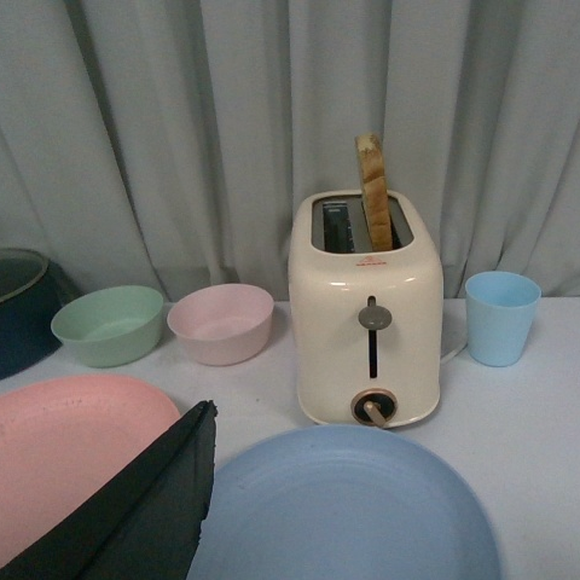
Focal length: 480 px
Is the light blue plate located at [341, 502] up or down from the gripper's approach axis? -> down
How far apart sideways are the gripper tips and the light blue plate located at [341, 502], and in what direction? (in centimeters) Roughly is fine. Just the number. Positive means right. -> -2
